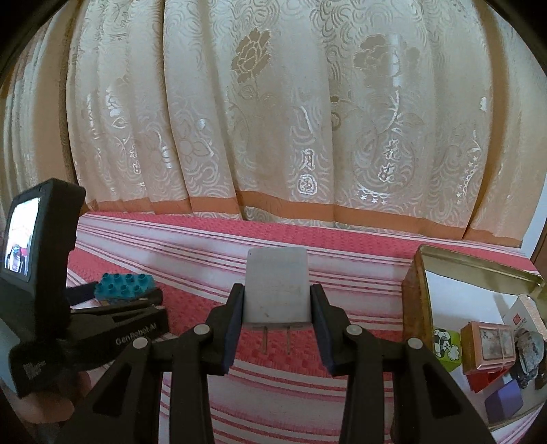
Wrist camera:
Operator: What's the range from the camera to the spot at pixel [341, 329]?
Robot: Approximately 7.7 cm.
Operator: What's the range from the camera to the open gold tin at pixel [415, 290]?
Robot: Approximately 15.9 cm.
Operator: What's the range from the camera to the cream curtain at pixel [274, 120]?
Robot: Approximately 25.5 cm.
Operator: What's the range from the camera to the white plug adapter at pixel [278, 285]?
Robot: Approximately 11.2 cm.
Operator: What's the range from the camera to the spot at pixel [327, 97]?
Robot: Approximately 22.0 cm.
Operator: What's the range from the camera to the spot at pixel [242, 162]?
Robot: Approximately 31.8 cm.
